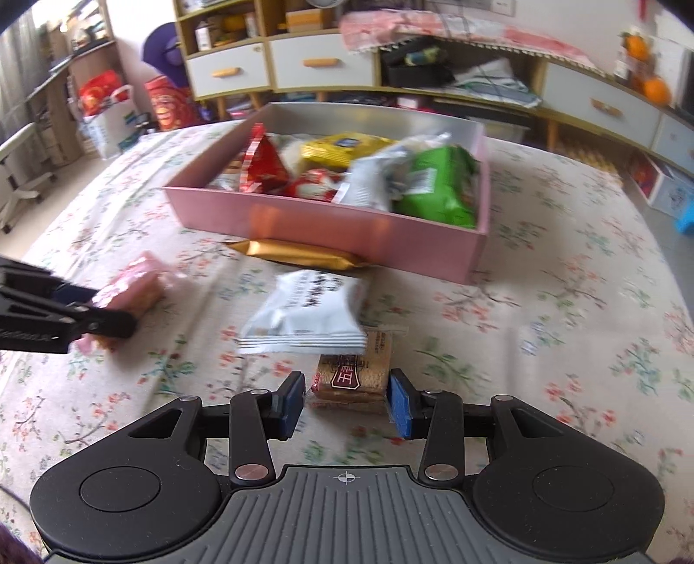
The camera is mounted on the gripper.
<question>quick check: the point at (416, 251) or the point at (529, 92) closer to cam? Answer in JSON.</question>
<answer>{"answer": "point at (416, 251)"}</answer>
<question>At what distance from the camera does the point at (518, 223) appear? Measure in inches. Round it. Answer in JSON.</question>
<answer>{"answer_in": 10}</answer>
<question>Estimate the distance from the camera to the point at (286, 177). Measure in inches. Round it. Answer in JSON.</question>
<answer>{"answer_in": 9}</answer>
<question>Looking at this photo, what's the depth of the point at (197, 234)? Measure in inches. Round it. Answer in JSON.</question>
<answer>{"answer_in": 10}</answer>
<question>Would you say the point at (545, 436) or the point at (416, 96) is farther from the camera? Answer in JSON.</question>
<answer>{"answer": "point at (416, 96)"}</answer>
